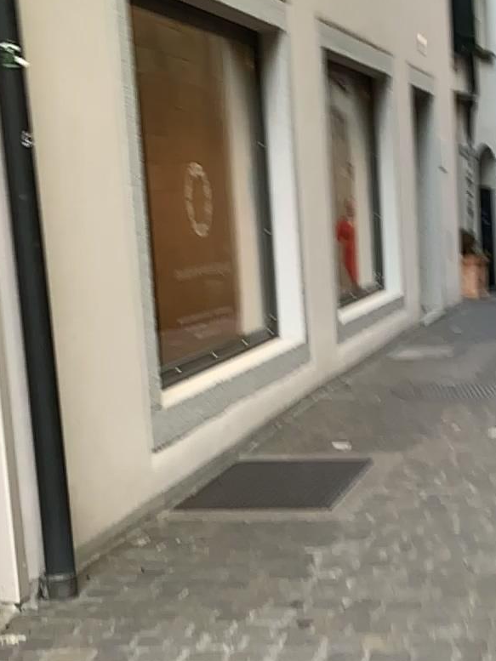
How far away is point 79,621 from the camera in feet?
13.1

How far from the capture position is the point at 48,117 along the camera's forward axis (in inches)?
176

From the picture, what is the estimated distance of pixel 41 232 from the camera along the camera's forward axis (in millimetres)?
4256

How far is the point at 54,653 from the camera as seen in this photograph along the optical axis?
370 cm
